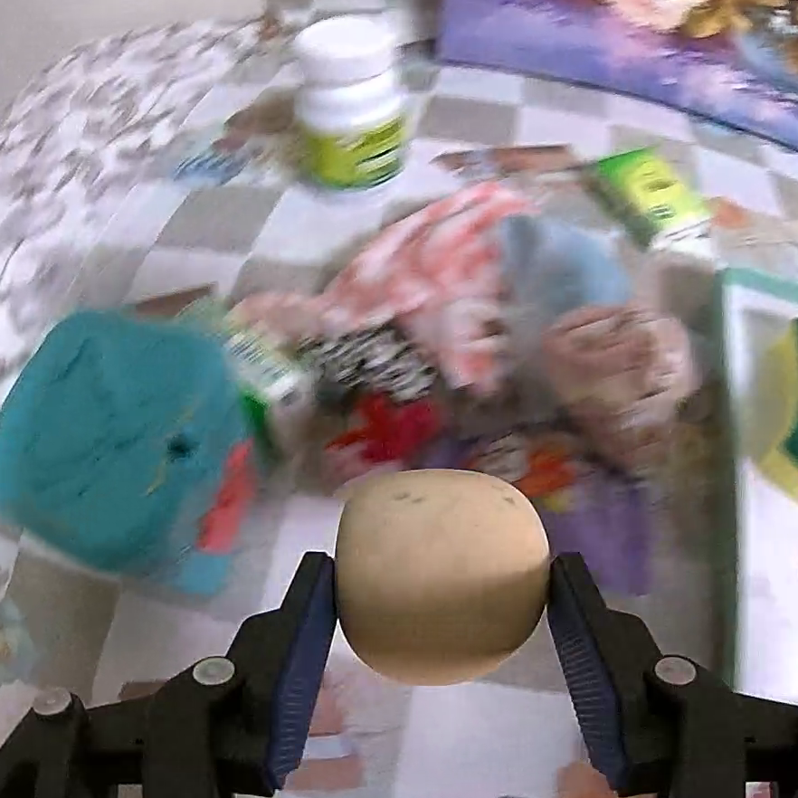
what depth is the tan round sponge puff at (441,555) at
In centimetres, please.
I'd say 11.1cm.
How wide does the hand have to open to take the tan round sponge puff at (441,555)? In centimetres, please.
About 4.5cm, judging by the image.
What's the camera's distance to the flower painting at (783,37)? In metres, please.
Close to 0.297m.
